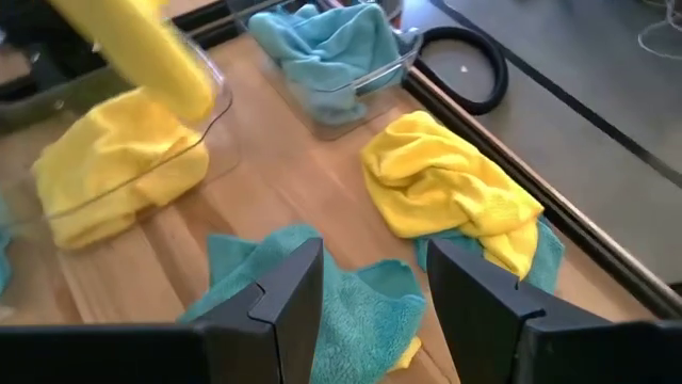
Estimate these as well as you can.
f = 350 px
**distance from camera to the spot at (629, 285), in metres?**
0.396 metres

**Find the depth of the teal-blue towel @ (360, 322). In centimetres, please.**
33.6 centimetres

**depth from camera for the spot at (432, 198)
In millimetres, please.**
405 millimetres

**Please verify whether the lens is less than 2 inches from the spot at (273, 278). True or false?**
False

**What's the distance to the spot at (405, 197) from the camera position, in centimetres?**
41.1 centimetres

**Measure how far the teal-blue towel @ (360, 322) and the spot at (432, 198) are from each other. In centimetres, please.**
16.2 centimetres

